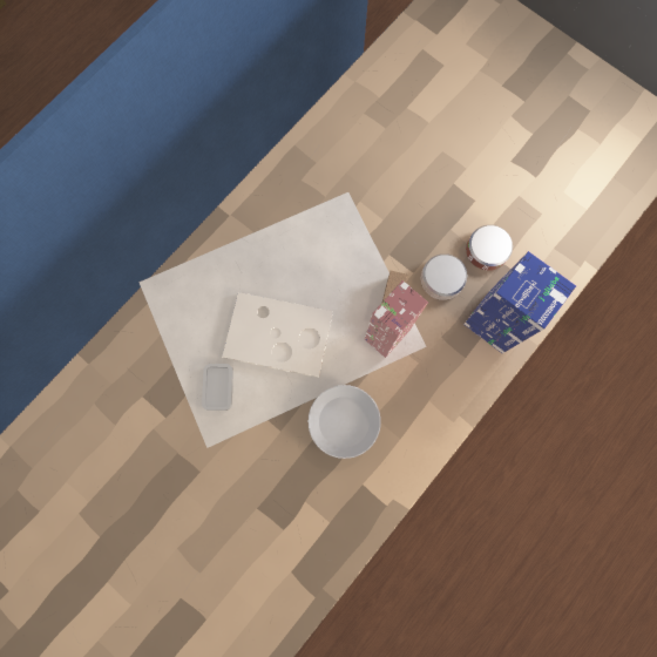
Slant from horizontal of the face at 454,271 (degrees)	0°
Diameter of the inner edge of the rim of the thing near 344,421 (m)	0.128m
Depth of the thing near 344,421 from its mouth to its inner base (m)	0.025m
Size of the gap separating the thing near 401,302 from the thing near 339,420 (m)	0.079m
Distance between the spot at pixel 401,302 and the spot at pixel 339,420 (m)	0.289m
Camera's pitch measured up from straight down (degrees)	12°
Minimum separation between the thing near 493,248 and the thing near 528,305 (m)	0.039m
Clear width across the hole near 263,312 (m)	0.024m
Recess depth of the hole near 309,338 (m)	0.006m
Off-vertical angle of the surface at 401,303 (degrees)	90°
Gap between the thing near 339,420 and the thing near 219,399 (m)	0.147m
